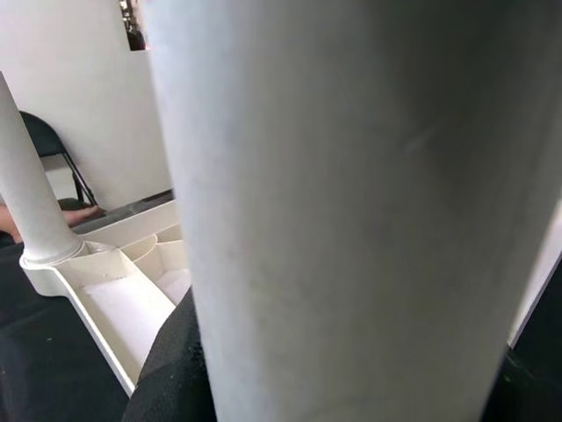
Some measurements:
Question: From where this photo was taken, how far away is the point at 142,269?
Answer: ~321 millimetres.

Question: From where this photo was taken, how far away is the point at 120,291?
Answer: ~315 millimetres.

Question: From where this photo was taken, how far away is the point at 173,395?
Answer: ~60 millimetres.

Question: From where this photo was taken, how far away is the point at 448,58?
Answer: ~39 millimetres.

Question: From where this photo was taken, how far away is the point at 49,301?
Answer: ~330 millimetres.

Question: From where this photo was taken, how far away is the point at 517,27?
Answer: ~39 millimetres.

Question: Camera-to-point at 435,125 range?
Answer: ~42 millimetres.

Question: Estimate how far the point at 173,395 lies from the point at 49,301 in the physical scene.
Answer: ~339 millimetres.

